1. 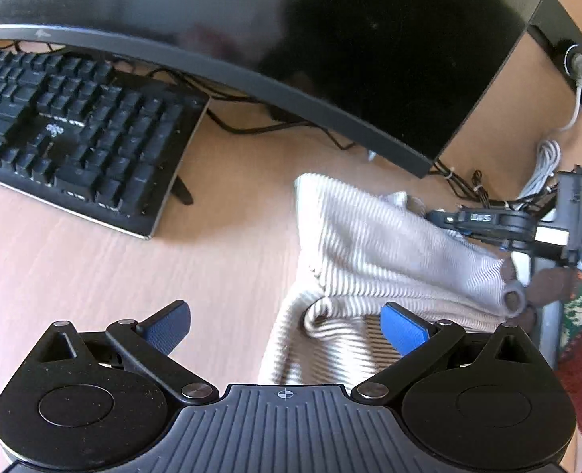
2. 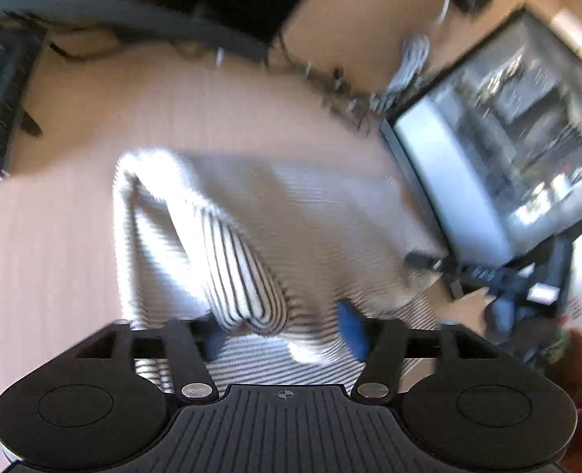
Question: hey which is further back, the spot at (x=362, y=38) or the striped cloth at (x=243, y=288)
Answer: spot at (x=362, y=38)

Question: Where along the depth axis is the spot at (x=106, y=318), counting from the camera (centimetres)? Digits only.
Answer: 13.9

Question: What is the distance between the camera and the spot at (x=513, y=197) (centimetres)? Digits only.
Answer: 34.8

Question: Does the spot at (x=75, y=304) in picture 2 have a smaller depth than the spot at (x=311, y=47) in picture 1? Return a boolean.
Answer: True

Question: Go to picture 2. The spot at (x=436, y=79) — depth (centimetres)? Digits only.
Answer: 43.3

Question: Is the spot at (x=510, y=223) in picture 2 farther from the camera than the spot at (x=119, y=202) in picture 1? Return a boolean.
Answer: True

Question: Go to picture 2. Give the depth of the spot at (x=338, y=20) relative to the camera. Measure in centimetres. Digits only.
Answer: 37.6

